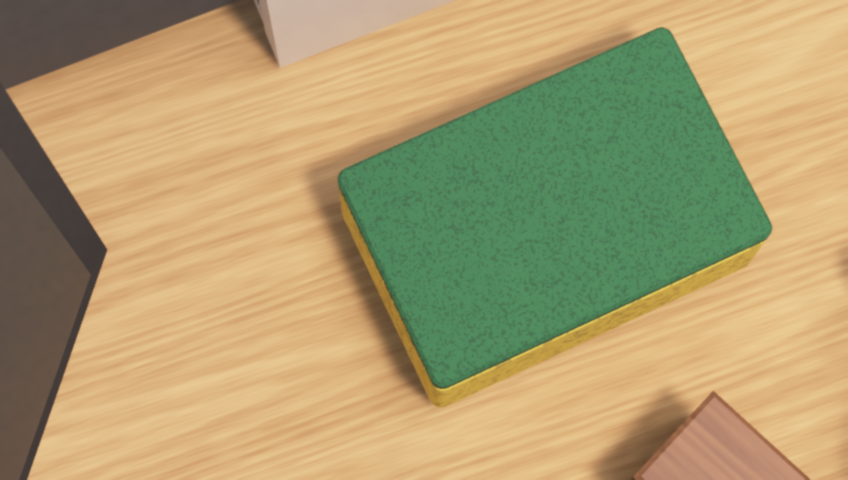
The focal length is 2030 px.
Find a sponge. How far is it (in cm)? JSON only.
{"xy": [552, 215], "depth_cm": 56.0}
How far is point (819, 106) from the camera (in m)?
0.611
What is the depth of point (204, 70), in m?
0.612
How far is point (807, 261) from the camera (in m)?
0.600
